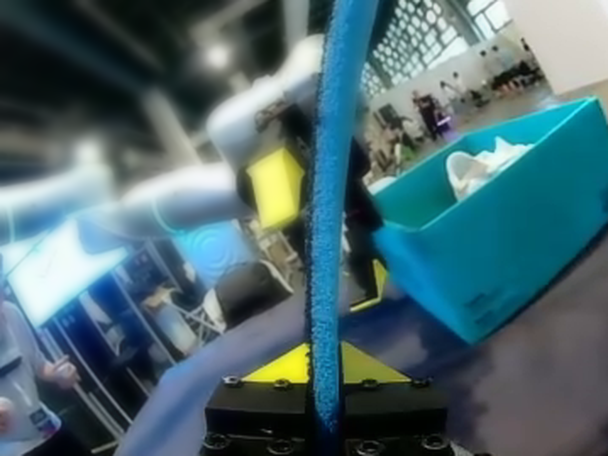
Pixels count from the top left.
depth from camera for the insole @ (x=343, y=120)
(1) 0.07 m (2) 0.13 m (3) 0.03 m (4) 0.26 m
1
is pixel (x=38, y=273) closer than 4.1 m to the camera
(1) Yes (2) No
1
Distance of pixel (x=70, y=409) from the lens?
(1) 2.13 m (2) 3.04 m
1
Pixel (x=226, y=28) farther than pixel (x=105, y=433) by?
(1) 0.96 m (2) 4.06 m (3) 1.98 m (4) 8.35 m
2
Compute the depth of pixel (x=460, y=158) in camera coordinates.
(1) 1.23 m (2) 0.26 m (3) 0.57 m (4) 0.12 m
3
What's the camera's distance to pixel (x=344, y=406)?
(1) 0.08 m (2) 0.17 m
1
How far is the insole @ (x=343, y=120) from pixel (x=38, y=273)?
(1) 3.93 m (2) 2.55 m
2
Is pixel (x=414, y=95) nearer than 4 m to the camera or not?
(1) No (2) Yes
1
